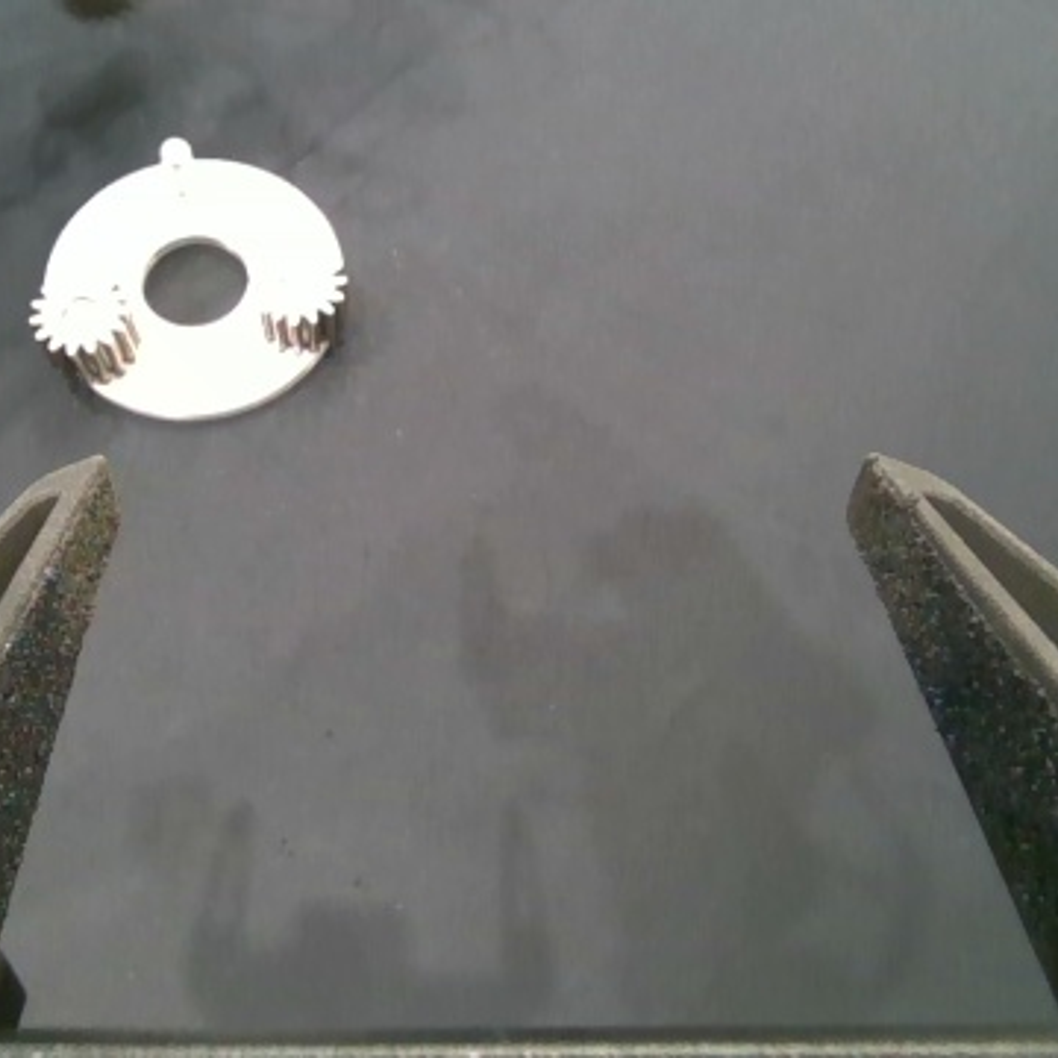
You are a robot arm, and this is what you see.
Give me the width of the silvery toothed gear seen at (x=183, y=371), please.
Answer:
About 139 mm.
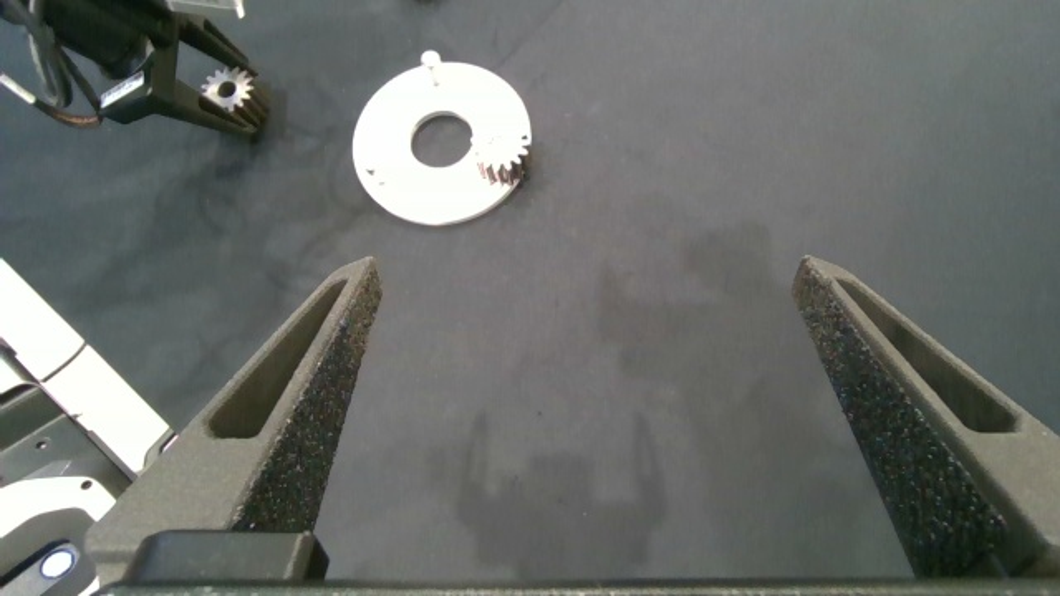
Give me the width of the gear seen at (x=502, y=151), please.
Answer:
About 38 mm.
